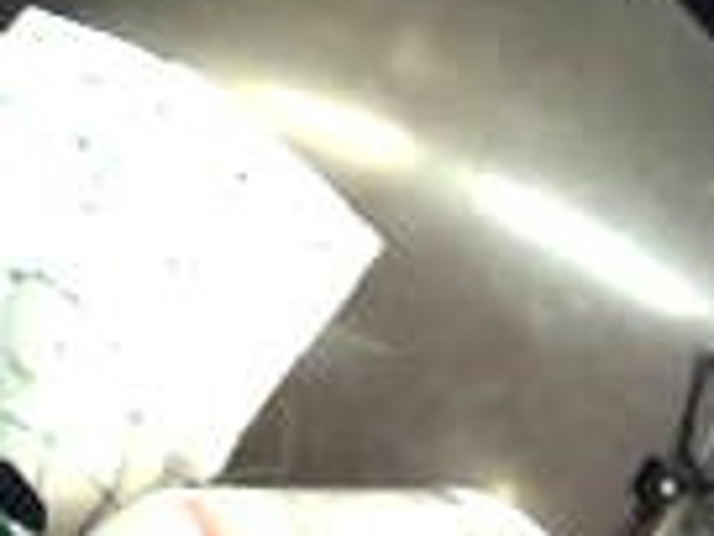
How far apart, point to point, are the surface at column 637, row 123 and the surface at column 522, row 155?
about 10.8 cm
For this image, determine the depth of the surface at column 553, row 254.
about 26.8 cm
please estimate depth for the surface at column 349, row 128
about 24.1 cm
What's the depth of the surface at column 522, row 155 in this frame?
about 25.9 cm
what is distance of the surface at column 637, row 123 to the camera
about 26.9 cm
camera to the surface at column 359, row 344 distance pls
about 25.3 cm
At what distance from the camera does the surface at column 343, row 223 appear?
about 24.0 cm
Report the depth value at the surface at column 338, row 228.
about 24.0 cm
